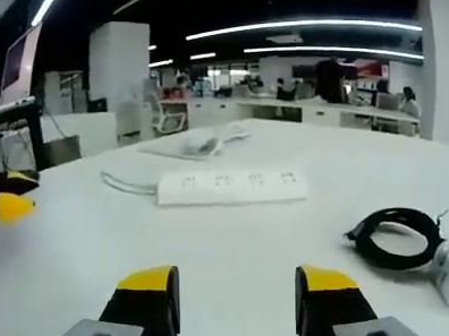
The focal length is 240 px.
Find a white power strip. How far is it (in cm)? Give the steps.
Pixel: (235, 186)
Edges: (157, 189), (306, 185)
Apparent size = √((306 - 157)² + (189 - 185)²) = 149 px
True size ≈ 19.9 cm
Depth = focal length × true size / apparent size = 240 × 19.9 / 149 = 32.1 cm
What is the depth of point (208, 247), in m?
0.23
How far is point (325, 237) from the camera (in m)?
0.24
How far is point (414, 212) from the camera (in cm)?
21.1
